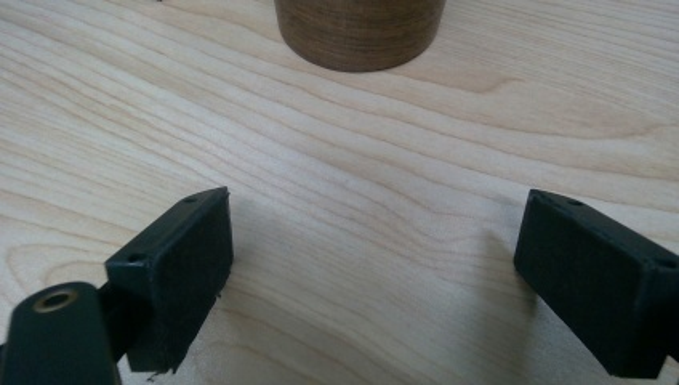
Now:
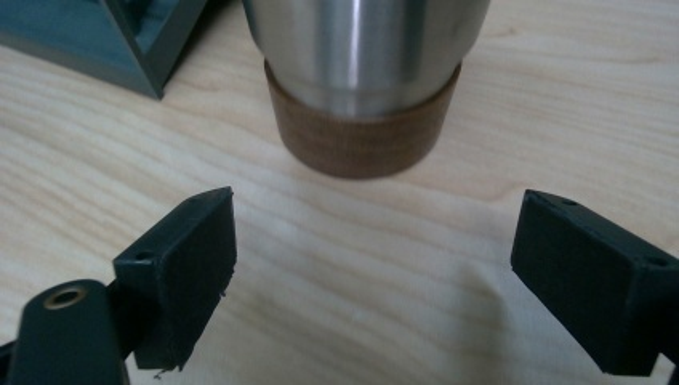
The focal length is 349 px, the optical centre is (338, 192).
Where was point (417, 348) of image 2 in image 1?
[405, 211]
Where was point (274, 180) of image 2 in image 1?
[274, 71]
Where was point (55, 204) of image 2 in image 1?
[62, 89]
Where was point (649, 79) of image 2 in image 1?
out of view
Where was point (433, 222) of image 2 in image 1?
[425, 109]
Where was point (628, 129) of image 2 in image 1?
[622, 33]
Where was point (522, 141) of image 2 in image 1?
[517, 43]
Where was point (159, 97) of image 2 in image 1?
out of view
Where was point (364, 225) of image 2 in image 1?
[360, 110]
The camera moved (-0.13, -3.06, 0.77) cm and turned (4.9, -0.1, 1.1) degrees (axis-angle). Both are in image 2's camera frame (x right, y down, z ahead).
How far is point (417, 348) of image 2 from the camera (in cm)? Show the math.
Match in image 1: (405, 211)
Lens distortion: small
With the camera's turn undone = (405, 211) rotated by (-4.9, 0.1, -1.1) degrees = (407, 240)
Disparity in y = 240 - 348 = -108 px
Pixels from centre = 240 - 192 = 48 px
Depth = (focal length · move down - pixels from centre · move ahead) / disparity = (349 · (-3.06) - 48 · 0.77) / (-108) = (-1067.94 - 36.96) / (-108) = -1104.9 / (-108) = 10.2 cm
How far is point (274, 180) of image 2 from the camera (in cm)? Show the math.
Match in image 1: (274, 71)
Lens distortion: small
With the camera's turn undone = (274, 71) rotated by (-4.9, 0.1, -1.1) degrees = (274, 105)
Disparity in y = 105 - 180 = -75 px
Pixels from centre = 105 - 192 = -87 px
Depth = (focal length · move down - pixels from centre · move ahead) / disparity = (349 · (-3.06) - (-87) · 0.77) / (-75) = (-1067.94 - (-66.99)) / (-75) = -1000.95 / (-75) = 13.3 cm
